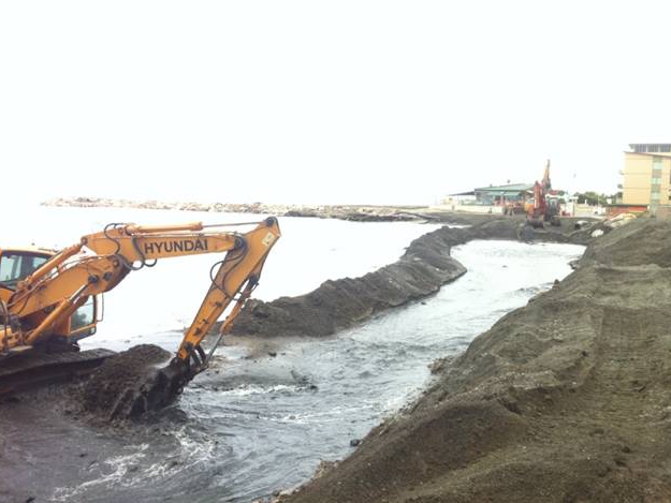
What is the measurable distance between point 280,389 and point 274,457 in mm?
3289

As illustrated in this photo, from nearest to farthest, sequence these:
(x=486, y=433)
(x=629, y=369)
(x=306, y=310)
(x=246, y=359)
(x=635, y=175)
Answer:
(x=486, y=433), (x=629, y=369), (x=246, y=359), (x=306, y=310), (x=635, y=175)

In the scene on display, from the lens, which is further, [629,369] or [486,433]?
[629,369]

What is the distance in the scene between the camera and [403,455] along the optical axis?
6.23 m

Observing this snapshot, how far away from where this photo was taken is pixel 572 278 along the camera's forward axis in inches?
787

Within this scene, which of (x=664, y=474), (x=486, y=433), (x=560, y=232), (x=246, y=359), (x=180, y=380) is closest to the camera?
(x=664, y=474)

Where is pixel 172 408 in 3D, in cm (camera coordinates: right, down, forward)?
(-281, 270, 1062)

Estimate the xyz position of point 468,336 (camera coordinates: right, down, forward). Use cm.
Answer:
(380, 242, 1762)

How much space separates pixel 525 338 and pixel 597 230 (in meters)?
43.9

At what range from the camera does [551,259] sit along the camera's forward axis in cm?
3960

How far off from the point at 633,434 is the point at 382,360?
899 cm

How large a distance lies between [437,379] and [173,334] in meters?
8.01

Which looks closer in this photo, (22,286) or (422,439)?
(422,439)

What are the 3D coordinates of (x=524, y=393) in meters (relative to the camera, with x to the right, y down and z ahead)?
(2.20, 1.65, 7.21)

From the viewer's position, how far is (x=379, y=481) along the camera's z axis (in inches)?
234

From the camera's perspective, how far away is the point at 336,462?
8.39 m

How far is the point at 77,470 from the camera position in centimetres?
837

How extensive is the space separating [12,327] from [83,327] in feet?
6.01

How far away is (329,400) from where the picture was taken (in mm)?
11786

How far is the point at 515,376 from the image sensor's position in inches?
321

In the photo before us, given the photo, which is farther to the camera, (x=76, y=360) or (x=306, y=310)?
(x=306, y=310)

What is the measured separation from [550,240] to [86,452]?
49671 mm

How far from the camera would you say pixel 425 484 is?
5711mm
